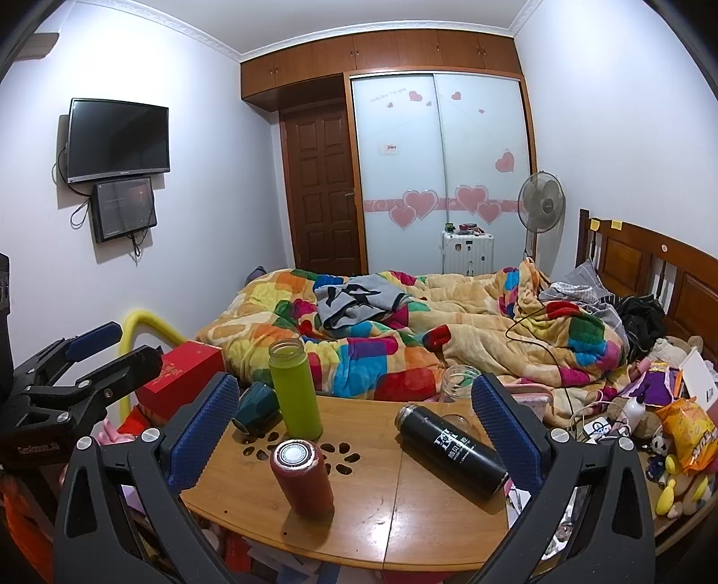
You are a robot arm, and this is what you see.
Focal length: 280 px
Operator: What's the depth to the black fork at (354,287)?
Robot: There isn't a black fork in this view.
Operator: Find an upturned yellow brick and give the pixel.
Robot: The camera can't see the upturned yellow brick from here.
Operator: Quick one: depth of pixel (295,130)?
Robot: roughly 266.1 cm
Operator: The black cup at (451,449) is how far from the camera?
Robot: roughly 33.4 cm
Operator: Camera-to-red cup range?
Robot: roughly 24.7 cm
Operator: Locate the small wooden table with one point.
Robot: (404,516)
